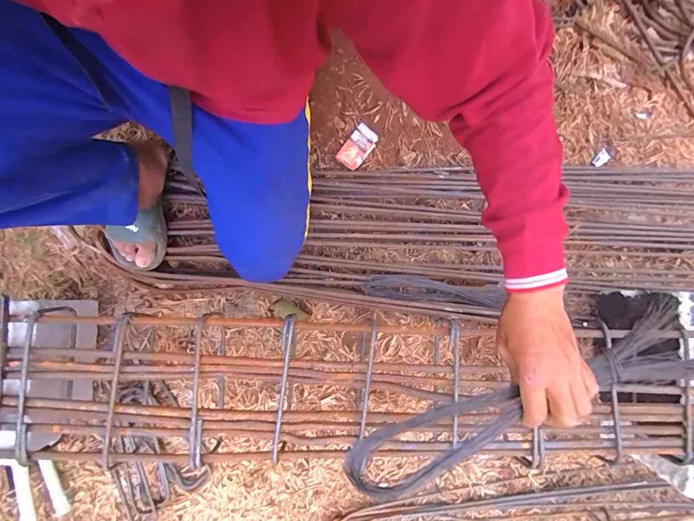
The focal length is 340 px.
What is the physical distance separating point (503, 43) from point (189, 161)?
1.371 feet

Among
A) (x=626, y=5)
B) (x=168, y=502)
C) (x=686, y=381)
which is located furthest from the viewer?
(x=626, y=5)

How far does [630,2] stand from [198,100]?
129.8 cm

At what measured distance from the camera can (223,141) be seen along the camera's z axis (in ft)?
1.591

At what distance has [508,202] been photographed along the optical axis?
36.1cm

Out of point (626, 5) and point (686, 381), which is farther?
point (626, 5)

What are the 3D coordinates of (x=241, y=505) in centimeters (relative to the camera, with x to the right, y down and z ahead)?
(-22.3, 51.8, 71.9)

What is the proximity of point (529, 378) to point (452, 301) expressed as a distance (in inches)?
17.34

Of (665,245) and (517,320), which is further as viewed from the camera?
(665,245)

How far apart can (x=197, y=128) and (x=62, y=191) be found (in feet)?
0.640

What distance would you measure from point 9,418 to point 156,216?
398 millimetres

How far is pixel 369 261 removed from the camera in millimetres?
840

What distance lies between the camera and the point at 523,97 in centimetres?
31.5

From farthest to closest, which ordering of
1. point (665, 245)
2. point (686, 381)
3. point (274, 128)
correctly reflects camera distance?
point (665, 245) → point (686, 381) → point (274, 128)

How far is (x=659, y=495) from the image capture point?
778 millimetres

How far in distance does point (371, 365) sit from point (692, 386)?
556 mm

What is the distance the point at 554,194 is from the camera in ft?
1.158

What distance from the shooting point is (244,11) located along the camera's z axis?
0.783ft

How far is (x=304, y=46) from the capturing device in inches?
11.42

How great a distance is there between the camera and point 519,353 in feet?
1.166

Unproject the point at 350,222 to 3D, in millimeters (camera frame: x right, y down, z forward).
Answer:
(9, -93, 823)

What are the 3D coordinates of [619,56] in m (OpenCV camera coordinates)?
(0.795, -0.596, 0.987)
